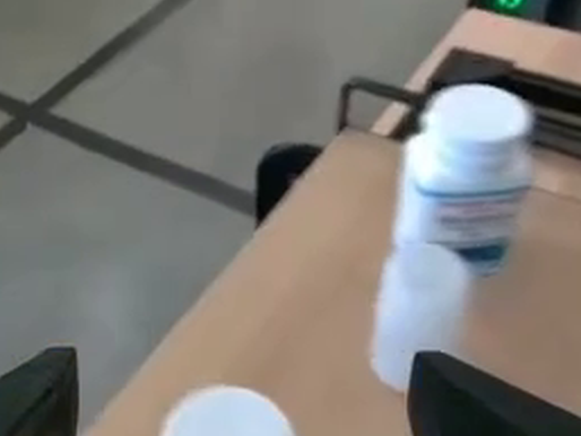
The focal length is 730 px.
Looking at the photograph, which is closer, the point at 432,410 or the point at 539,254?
the point at 432,410

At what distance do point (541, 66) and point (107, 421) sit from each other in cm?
58.7

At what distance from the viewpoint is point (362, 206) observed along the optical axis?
0.399 metres

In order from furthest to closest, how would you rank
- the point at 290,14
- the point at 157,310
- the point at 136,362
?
the point at 290,14
the point at 157,310
the point at 136,362

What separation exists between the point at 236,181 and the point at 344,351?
1.584m

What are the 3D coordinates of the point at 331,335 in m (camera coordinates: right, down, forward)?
(0.017, 0.054, 0.338)

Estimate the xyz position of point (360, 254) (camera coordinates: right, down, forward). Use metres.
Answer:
(0.033, 0.019, 0.373)

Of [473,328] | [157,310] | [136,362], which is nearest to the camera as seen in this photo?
[473,328]

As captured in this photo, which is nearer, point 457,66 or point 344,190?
point 344,190

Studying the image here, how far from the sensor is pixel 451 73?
2.338 ft

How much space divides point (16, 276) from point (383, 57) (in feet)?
4.209

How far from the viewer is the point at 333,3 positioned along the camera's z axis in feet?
8.334

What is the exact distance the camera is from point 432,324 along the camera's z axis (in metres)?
0.289

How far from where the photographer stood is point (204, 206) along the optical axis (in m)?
1.828

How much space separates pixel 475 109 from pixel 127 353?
1306 millimetres

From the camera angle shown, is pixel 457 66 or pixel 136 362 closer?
pixel 457 66

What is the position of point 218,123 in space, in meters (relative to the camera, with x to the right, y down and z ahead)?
(-0.210, -0.265, 2.075)

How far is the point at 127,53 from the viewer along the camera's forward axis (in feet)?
7.680

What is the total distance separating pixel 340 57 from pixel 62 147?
0.891 m

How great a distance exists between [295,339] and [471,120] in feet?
0.396

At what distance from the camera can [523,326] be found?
0.343 m

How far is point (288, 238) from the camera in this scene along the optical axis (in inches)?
14.98

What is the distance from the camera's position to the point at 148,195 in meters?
1.861
